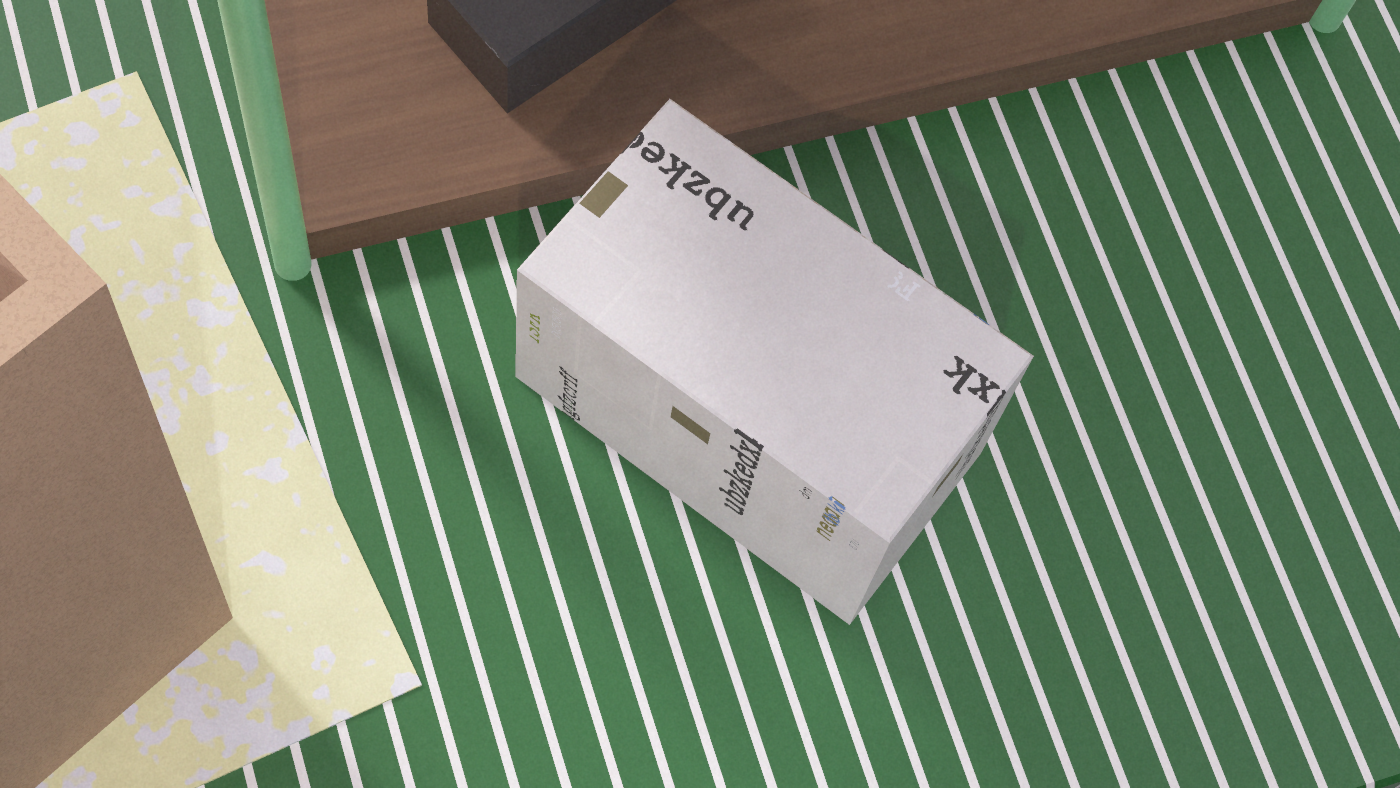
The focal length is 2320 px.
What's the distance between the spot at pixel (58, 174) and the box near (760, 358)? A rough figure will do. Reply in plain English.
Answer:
The direct distance between the spot at pixel (58, 174) and the box near (760, 358) works out to 228 mm.
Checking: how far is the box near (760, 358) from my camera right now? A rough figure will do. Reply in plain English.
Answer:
The box near (760, 358) appears at a camera distance of 597 mm.
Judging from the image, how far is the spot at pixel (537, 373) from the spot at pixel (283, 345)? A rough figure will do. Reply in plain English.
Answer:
The estimated distance from the spot at pixel (283, 345) to the spot at pixel (537, 373) is 76 mm.
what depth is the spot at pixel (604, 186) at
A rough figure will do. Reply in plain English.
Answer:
The range from the camera to the spot at pixel (604, 186) is 612 mm.
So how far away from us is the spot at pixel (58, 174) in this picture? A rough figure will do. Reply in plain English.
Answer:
Relative to the camera, the spot at pixel (58, 174) sits at a depth of 682 mm.
